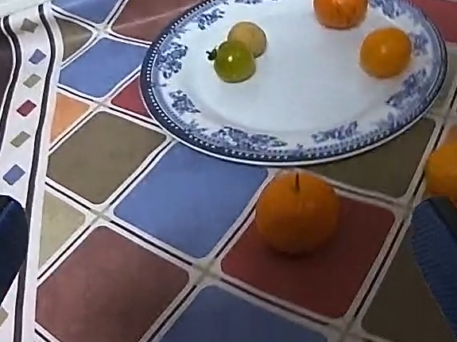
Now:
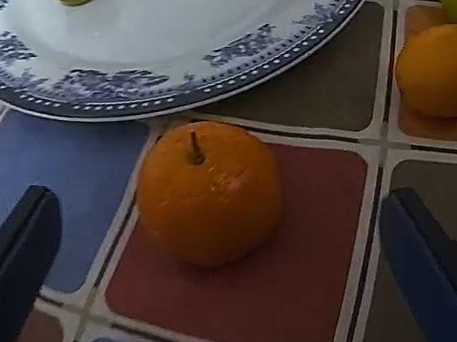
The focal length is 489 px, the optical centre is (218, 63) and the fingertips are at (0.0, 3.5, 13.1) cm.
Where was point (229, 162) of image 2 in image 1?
[313, 196]
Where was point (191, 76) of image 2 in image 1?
[301, 145]
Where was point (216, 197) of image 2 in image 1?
[301, 213]
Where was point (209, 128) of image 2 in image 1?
[306, 175]
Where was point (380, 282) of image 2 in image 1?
[383, 285]
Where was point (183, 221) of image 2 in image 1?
[279, 224]
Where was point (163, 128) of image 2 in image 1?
[277, 174]
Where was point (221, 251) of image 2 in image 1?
[296, 246]
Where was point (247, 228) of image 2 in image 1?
[314, 236]
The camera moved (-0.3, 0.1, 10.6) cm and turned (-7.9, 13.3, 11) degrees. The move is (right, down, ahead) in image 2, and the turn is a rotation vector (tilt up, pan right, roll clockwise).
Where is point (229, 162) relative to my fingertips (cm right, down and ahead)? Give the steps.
Match in image 1: (313, 196)
Lens distortion: too large to triangulate
Estimated depth ≈ 12.4 cm
Right of the camera = (x − centre x) × depth ÷ focal length = (229 − 218) × 12.4 ÷ 489 = 0.3 cm
Down from the camera = (y − centre y) × depth ÷ focal length = (162 − 63) × 12.4 ÷ 489 = 2.5 cm
From the fingertips = (right, down, depth) − fingertips = (0.3, 2.5, 12.4) − (0.0, 3.5, 13.1) = (0.3, -1.0, -0.7) cm
If I closed now, would that point be between the fingertips? maybe
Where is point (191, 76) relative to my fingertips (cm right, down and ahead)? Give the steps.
Match in image 1: (301, 145)
Lens distortion: small
With the camera's turn undone = (301, 145) rotated by (7.9, -13.3, -11) degrees = (194, 70)
Parallax in y = 70 − 76 = -6 px, too small to triangulate
Estimated depth ≈ 17.5 cm
Right of the camera = (x − centre x) × depth ÷ focal length = (191 − 218) × 17.5 ÷ 489 = -1.0 cm
Down from the camera = (y − centre y) × depth ÷ focal length = (76 − 63) × 17.5 ÷ 489 = 0.5 cm
From the fingertips = (right, down, depth) − fingertips = (-1.0, 0.5, 17.5) − (0.0, 3.5, 13.1) = (-1.0, -3.0, 4.4) cm
If I closed now, would that point be between the fingertips? no
